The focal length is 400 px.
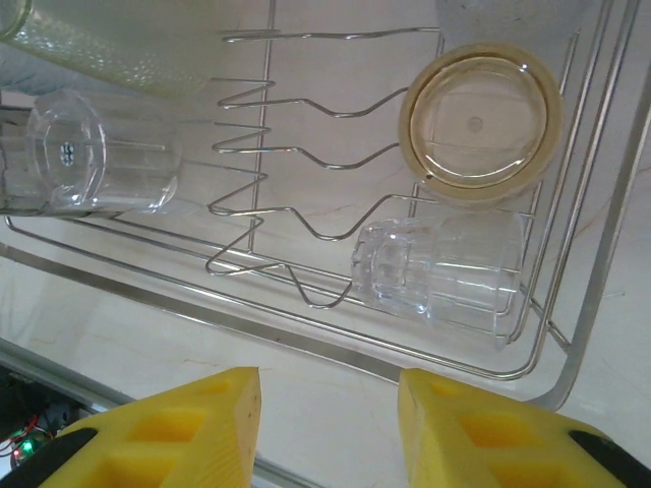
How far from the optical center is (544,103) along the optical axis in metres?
0.131

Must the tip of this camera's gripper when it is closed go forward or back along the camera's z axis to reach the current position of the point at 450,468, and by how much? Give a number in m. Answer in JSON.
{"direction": "back", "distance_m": 0.035}

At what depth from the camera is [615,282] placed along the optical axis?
21.8 centimetres

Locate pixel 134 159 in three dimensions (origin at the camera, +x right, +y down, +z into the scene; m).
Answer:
(-0.109, -0.049, 0.230)

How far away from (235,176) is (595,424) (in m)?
0.290

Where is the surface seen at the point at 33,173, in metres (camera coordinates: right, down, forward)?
(-0.174, -0.042, 0.237)

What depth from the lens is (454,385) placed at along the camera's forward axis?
0.081 metres

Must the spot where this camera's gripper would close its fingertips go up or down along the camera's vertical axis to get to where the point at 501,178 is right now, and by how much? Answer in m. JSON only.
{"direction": "up", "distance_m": 0.057}

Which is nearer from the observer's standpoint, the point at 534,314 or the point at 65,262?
the point at 534,314

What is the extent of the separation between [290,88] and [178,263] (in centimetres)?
18.0

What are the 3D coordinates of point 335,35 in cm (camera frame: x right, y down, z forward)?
(0.8, -13.8, 26.1)

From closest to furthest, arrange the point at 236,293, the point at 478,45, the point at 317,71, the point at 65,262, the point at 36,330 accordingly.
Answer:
1. the point at 478,45
2. the point at 317,71
3. the point at 236,293
4. the point at 65,262
5. the point at 36,330

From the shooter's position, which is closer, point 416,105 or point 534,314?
point 416,105

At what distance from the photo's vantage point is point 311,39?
0.270m

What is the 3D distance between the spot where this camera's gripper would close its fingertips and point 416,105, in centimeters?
10.6

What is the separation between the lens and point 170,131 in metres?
0.254

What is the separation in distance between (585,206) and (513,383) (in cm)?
11.5

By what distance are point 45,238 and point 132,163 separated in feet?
0.915

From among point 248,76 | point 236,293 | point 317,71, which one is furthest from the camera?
point 236,293

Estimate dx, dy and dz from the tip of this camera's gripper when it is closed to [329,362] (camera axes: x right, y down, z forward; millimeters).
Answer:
(3, 56, 209)

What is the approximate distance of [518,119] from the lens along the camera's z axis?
0.444 ft

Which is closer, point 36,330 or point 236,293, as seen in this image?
point 236,293

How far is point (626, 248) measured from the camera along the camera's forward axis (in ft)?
0.702

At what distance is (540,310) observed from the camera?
9.31 inches

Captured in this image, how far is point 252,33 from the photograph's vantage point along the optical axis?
0.938 ft

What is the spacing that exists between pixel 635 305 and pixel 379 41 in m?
0.213
